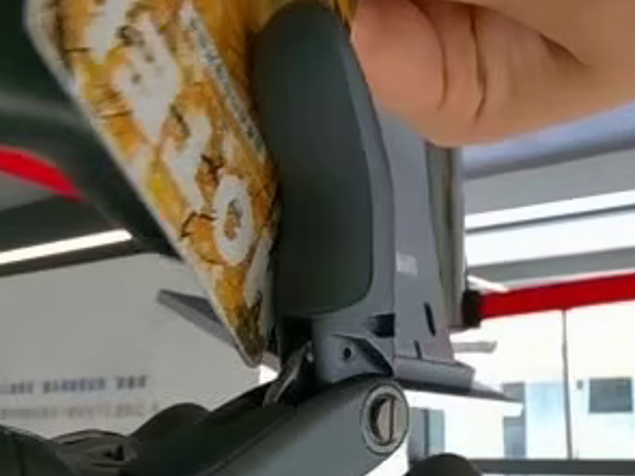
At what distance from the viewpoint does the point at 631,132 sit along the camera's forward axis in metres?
3.252

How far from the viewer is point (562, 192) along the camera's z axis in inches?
138.59

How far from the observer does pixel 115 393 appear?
371.7 centimetres

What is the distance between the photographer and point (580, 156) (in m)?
3.485

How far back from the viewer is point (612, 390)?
383.4cm

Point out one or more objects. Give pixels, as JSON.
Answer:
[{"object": "yellow-orange printed card", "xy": [188, 44]}]

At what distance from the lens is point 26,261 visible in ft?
14.322

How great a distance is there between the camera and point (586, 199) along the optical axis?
3.474m

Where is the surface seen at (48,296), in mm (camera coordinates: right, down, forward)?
(-1217, 263, 4185)

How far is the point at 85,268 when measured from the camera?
4.074m
